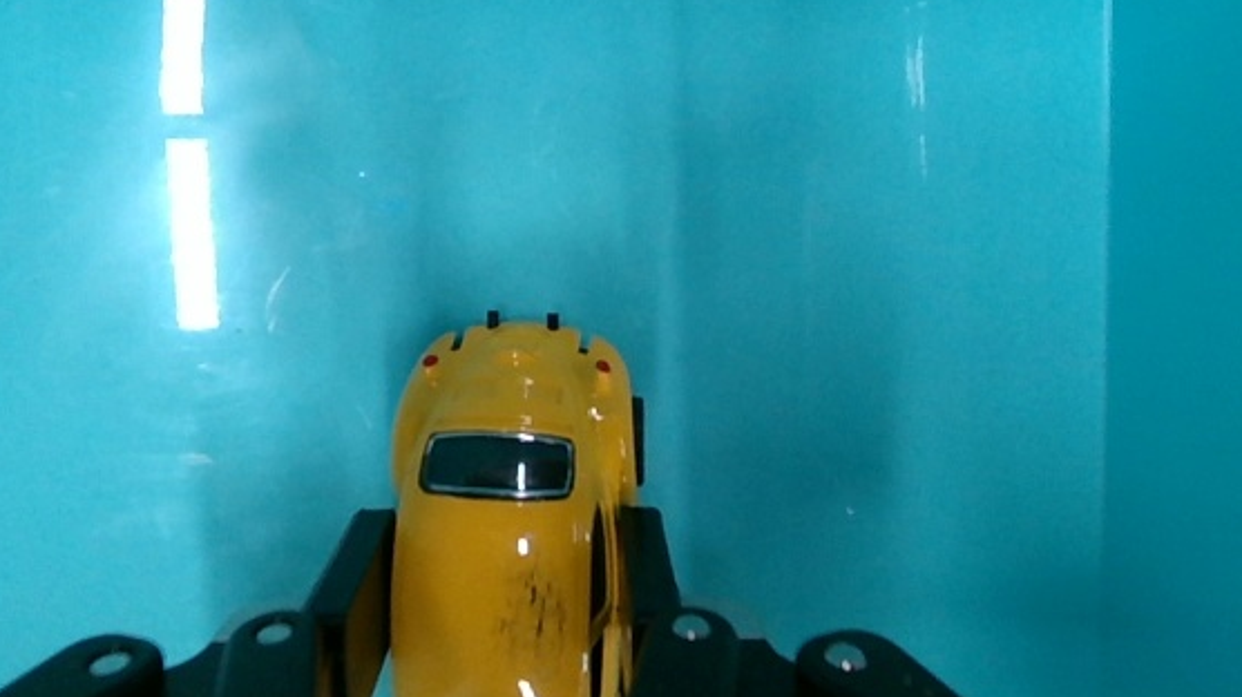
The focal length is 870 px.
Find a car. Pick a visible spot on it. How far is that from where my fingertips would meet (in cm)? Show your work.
Where the fingertips would meet: pixel (504, 555), depth ≈ 16.4 cm
Car: pixel (510, 555), depth ≈ 13.6 cm
Ahead = object depth − fingertip depth = 13.6 − 16.4 = -2.8 cm
Right of the fingertips ≈ 0.3 cm
Down from the fingertips ≈ -1.1 cm
Straight-line distance = √(ahead² + right² + down²) = √((-2.8)² + 0.3² + (-1.1)²) = 3.0 cm
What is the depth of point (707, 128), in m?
0.189
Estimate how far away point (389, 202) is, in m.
0.179
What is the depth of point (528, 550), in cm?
13.6
